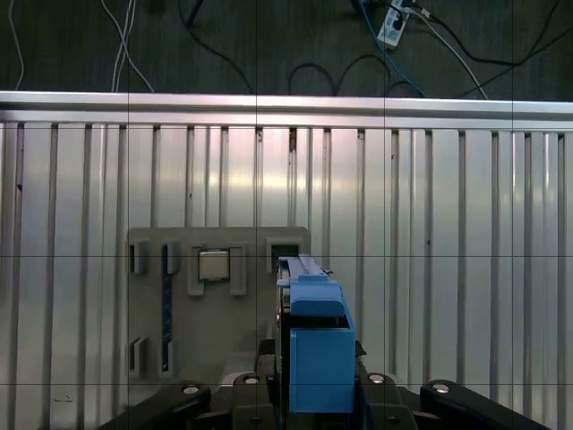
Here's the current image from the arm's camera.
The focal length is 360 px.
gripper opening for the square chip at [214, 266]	33 mm.
